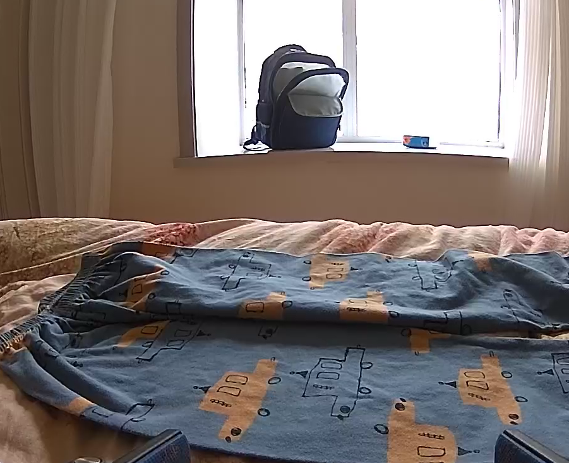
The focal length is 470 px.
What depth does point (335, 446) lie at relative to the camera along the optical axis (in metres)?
0.269

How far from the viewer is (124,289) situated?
19.61 inches

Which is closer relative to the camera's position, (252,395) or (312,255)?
(252,395)

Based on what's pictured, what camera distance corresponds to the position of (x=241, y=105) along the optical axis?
2.134 meters

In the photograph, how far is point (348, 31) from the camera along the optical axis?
2.281 m

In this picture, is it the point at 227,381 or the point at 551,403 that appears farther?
the point at 227,381

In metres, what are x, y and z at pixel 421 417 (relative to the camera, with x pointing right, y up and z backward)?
(0.092, -0.124, -0.292)

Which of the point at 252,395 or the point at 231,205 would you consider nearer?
the point at 252,395

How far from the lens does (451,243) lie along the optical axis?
22.57 inches

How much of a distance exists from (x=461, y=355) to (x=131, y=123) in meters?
1.751

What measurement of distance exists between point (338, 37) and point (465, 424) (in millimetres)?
2338

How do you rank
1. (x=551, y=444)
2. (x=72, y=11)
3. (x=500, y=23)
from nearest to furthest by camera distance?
1. (x=551, y=444)
2. (x=72, y=11)
3. (x=500, y=23)

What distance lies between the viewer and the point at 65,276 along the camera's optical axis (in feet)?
1.796

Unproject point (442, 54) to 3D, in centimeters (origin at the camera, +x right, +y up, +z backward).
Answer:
(75.8, 92.3, -219.5)

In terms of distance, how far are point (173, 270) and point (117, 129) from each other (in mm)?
1522

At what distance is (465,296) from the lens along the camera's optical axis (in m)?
0.446

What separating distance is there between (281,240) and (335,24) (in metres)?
2.046

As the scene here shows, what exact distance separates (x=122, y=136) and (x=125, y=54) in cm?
34.5

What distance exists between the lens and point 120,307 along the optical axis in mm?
457

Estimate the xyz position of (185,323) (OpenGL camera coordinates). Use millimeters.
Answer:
(-96, -86, -445)

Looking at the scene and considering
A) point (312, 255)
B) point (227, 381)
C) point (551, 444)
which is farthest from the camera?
point (312, 255)

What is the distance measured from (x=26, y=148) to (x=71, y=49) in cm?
48.2

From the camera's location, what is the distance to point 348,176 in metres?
1.760
